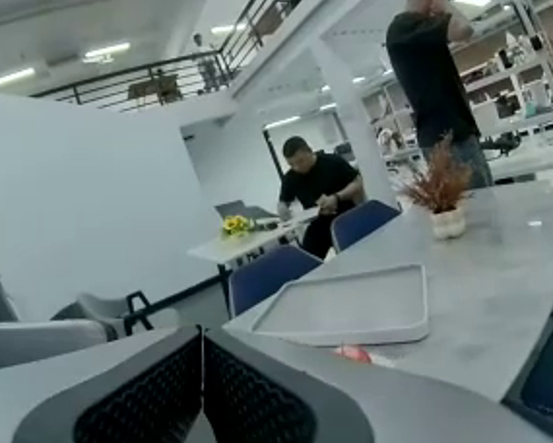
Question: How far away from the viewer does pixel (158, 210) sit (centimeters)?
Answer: ~305 centimeters

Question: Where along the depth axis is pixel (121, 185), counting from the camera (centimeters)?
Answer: ~282 centimeters

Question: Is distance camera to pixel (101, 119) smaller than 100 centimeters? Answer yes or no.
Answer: no

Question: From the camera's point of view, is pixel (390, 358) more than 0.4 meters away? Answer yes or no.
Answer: yes

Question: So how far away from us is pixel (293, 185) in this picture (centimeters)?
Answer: ~214 centimeters

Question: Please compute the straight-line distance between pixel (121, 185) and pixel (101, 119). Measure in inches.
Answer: ~32 inches

